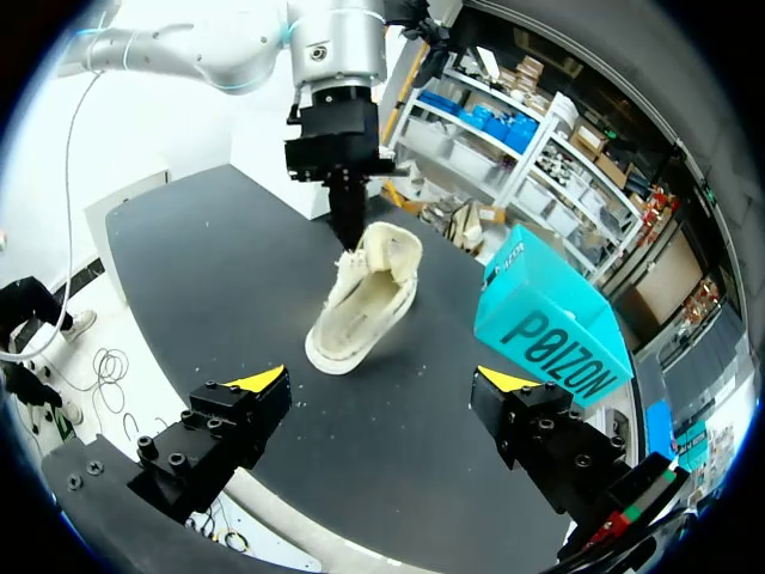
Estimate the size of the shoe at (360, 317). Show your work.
Physical size: about 21.8 cm
Endpoints: (336, 375), (399, 227)
Size in the image = sqrt((399 - 336)^2 + (375 - 227)^2) = 161 px
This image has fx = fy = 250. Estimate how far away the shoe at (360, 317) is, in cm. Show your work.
Depth = focal length * physical size / size in the image = 250 * 21.8 / 161 = 33.9 cm
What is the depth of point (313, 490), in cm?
20.2
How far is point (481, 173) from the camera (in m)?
1.96
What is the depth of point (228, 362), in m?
0.27
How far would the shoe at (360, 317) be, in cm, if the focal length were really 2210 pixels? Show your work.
Depth = focal length * physical size / size in the image = 2210 * 21.8 / 161 = 299.2 cm
